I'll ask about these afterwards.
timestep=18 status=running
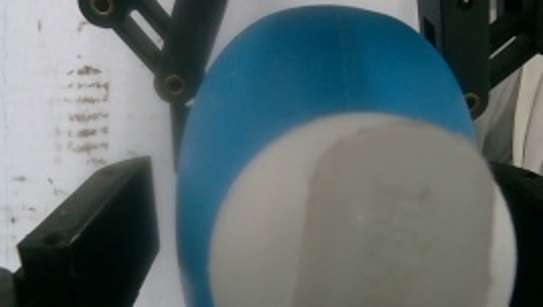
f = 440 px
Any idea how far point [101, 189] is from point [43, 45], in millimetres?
264
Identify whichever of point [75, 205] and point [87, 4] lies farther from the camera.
point [75, 205]
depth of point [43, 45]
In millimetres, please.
319
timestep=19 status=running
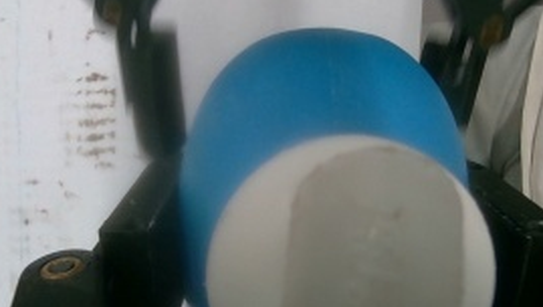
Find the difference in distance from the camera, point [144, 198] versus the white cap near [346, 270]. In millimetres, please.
23
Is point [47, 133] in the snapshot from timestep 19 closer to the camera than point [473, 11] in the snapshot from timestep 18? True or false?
false
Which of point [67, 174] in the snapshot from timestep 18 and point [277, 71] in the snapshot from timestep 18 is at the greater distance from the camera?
point [67, 174] in the snapshot from timestep 18
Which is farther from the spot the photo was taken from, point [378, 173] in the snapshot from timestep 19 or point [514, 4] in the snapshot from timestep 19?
point [514, 4] in the snapshot from timestep 19
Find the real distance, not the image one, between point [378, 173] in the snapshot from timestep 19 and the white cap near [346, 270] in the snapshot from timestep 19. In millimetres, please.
15
